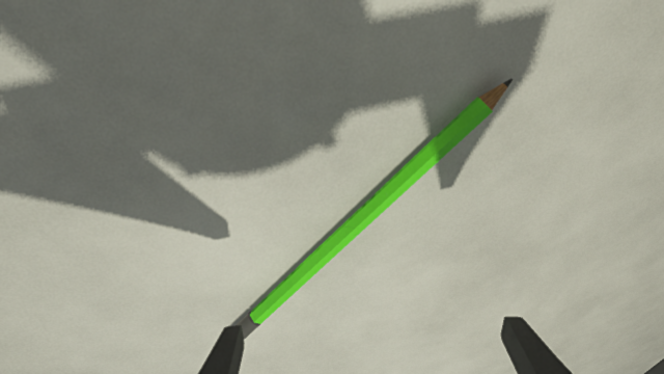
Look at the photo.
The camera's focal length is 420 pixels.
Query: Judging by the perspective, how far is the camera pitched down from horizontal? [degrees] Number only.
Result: 47
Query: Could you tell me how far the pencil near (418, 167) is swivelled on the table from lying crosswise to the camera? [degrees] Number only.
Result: 47
